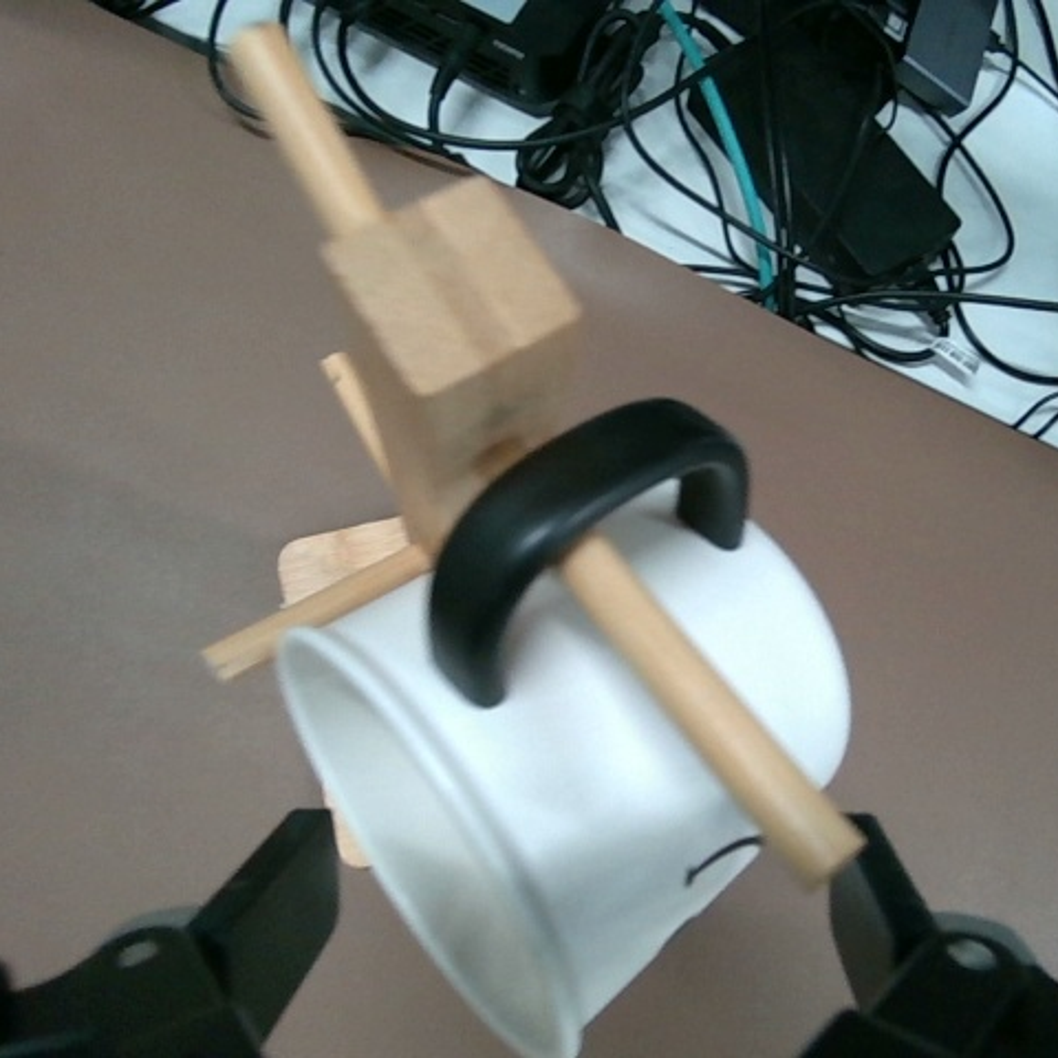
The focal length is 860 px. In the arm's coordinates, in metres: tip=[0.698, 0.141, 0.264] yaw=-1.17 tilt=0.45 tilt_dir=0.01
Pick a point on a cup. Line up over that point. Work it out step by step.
Cup: pixel (585, 772)
Where the gripper would land: (583, 861)
Offset right in the picture ≈ -0.004 m
Offset up in the picture ≈ 0.015 m
Picture right, in the arm's axes = (cos(yaw), sin(yaw)) = (cos(-1.17), sin(-1.17)) = (0.390, -0.921)
Picture up, in the arm's axes = (-sin(yaw), cos(yaw)) = (0.921, 0.390)
Move = offset right × picture right + offset up × picture up = -0.004 × (0.390, -0.921) + 0.015 × (0.921, 0.390) = (0.012, 0.010) m
New position = tip + move = (0.698, 0.141) + (0.012, 0.010) = (0.710, 0.151) m
Length of the move = √(0.012² + 0.010²) = 0.016 m
Lined up already (within 0.02 m)? 0.016 < 0.02, so yes
